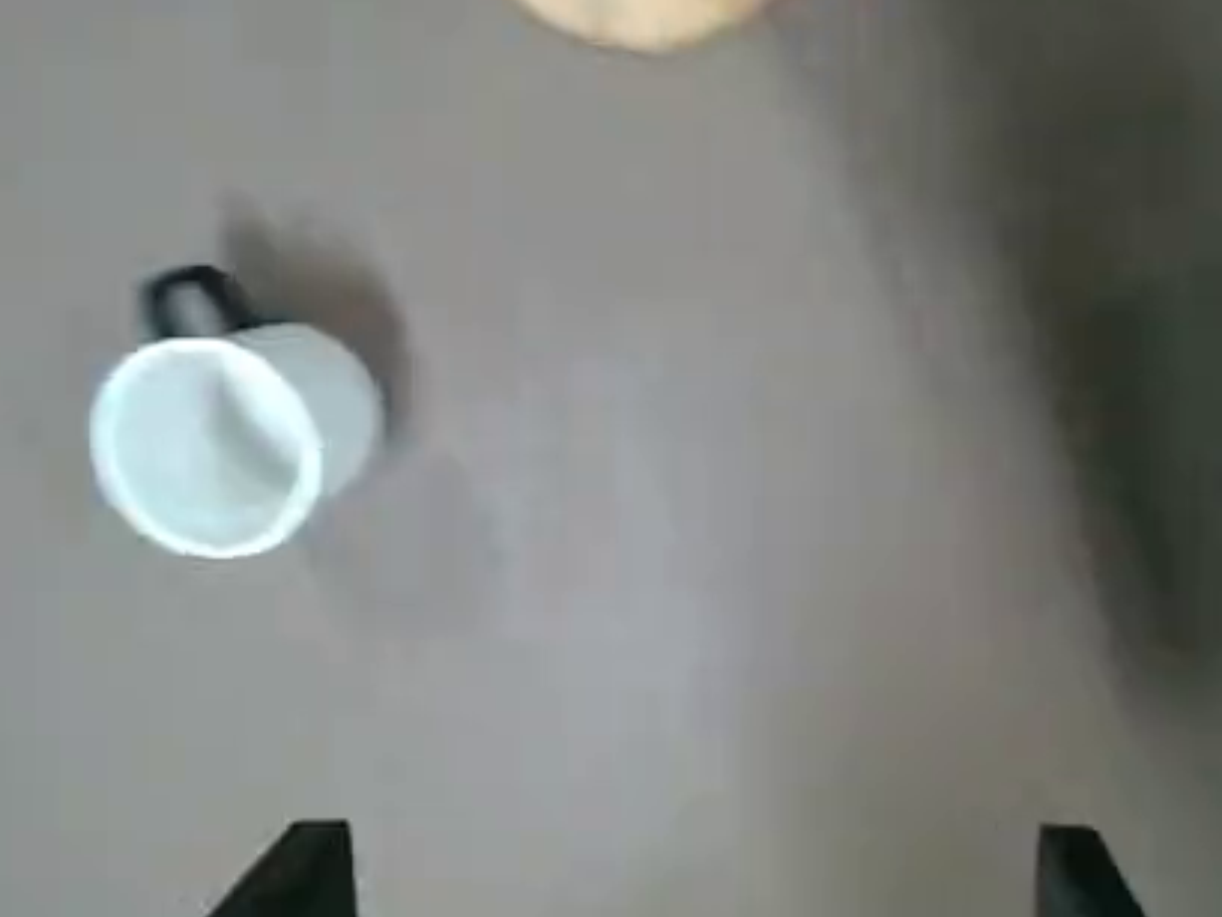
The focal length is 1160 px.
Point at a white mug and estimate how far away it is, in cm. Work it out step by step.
Position in the image: (231, 425)
Edges: (157, 541), (288, 323)
Span in the image = √((288 − 157)² + (541 − 323)²) = 254 px
True span ≈ 11.3 cm
Distance = focal length × true span ÷ span in the image = 1160 × 11.3 ÷ 254 = 51.6 cm
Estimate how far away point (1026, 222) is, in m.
0.512
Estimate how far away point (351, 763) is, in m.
0.606
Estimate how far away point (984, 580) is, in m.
0.554
